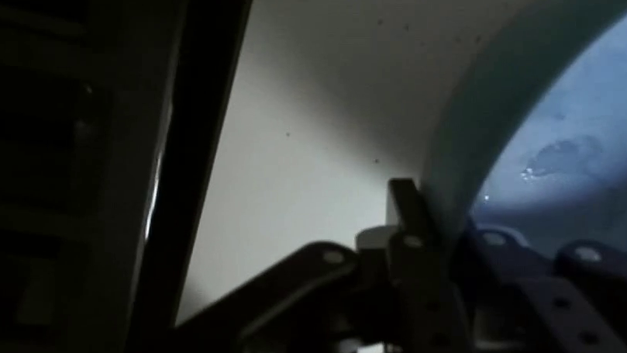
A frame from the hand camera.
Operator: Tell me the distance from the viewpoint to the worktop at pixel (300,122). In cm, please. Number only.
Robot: 21.9
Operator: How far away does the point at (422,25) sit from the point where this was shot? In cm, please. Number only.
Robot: 20.7
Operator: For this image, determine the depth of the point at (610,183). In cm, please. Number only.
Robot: 19.8
